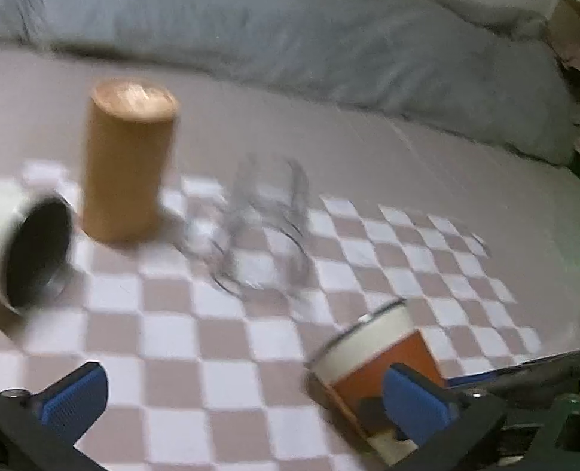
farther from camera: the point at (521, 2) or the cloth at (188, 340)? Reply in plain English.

Comparing how far the point at (521, 2) and the cloth at (188, 340) are from the camera, the farther is the point at (521, 2).

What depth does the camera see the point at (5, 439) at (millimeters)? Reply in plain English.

The point at (5, 439) is at a depth of 69 mm.

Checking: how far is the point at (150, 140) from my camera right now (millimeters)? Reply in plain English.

The point at (150, 140) is at a depth of 308 mm.

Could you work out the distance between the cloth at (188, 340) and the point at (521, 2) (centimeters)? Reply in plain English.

As the crow flies, the cloth at (188, 340) to the point at (521, 2) is 177.9 cm.

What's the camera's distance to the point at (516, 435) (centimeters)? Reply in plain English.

From the lens, the point at (516, 435) is about 8.4 cm away.

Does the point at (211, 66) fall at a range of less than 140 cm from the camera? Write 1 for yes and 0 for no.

1

